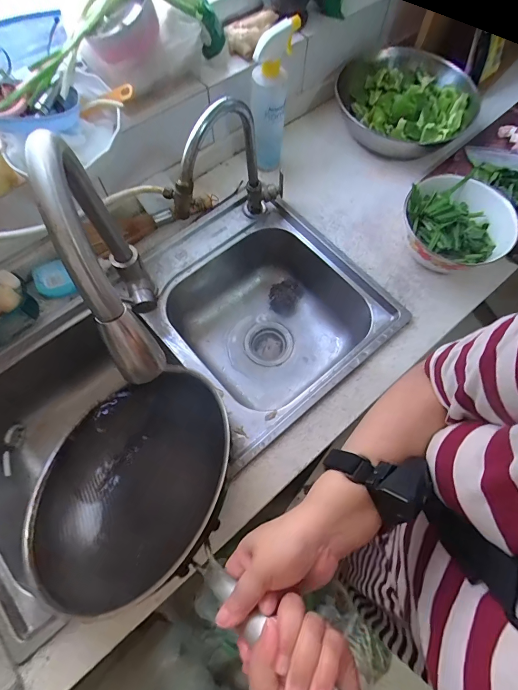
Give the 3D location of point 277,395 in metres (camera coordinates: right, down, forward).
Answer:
(0.039, 0.110, 0.790)

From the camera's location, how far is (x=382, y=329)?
656 millimetres

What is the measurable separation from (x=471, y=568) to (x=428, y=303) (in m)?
0.48

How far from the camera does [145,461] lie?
1.986 ft

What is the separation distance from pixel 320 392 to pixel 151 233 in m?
0.45

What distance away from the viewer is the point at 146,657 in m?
0.86

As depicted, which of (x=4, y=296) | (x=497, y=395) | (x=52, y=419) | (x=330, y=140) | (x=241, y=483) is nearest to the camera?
(x=497, y=395)

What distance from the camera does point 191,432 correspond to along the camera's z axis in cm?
63.1

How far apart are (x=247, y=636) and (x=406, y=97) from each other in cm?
101.0

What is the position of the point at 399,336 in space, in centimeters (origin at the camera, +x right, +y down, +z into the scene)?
(25.2, -1.4, 64.8)

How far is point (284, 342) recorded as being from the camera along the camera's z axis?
2.784ft

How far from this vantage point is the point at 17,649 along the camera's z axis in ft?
1.57

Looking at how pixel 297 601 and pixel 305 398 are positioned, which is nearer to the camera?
pixel 297 601

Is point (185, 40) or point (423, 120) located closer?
point (185, 40)

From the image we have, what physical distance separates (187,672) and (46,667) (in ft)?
1.82

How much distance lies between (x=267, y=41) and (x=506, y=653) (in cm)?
79.9

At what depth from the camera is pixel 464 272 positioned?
27.06 inches

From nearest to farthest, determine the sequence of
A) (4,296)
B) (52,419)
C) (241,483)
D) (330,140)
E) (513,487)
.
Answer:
(513,487), (241,483), (4,296), (52,419), (330,140)

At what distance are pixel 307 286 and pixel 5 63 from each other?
637 mm

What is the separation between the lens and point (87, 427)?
23.83 inches

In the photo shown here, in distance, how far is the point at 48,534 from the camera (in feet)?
1.69

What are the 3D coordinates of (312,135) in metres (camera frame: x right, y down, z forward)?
(0.129, -0.501, 0.882)

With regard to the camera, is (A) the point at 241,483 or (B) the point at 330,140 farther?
(B) the point at 330,140
